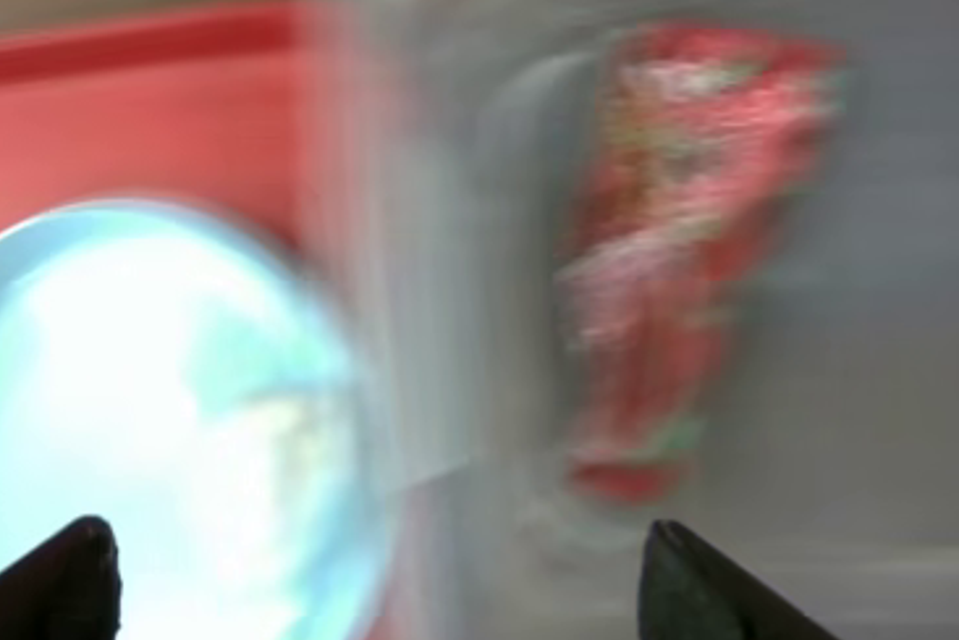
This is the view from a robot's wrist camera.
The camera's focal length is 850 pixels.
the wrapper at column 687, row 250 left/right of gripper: right
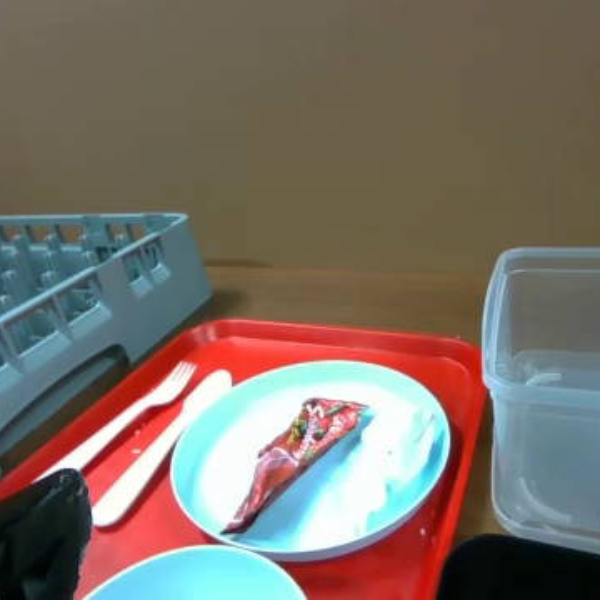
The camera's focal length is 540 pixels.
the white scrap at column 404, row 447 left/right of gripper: right
